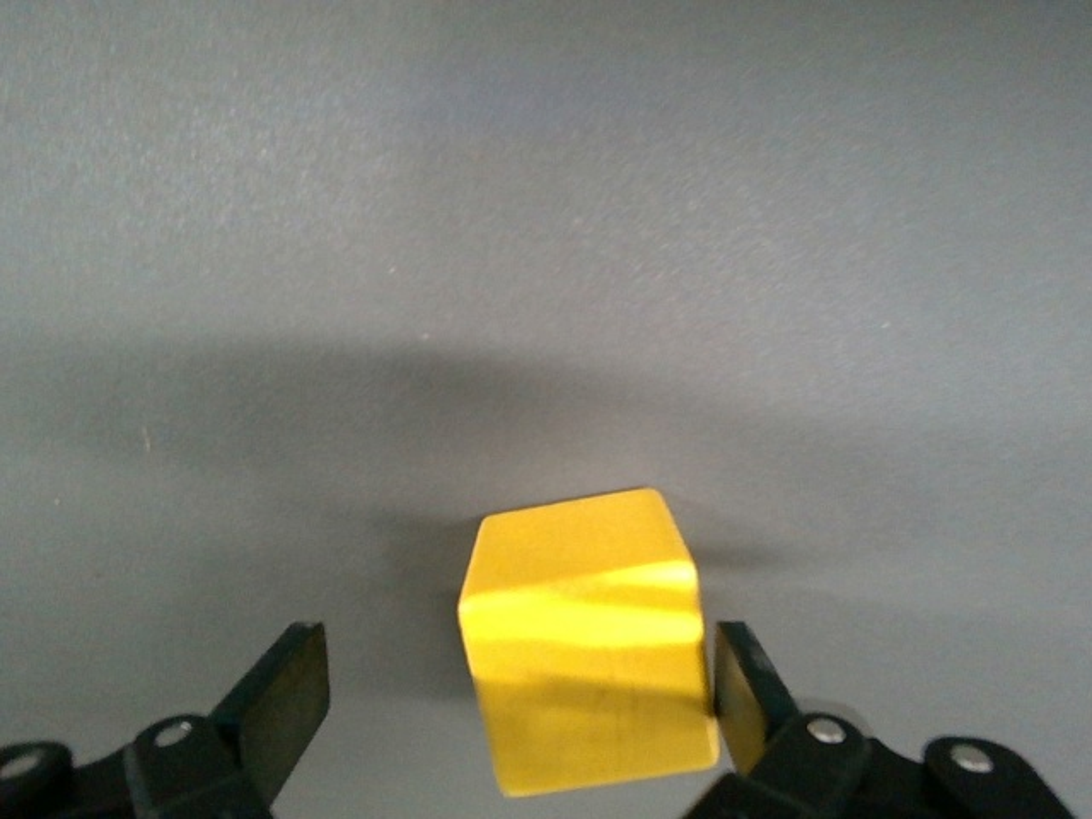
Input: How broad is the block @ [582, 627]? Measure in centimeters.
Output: 4.7
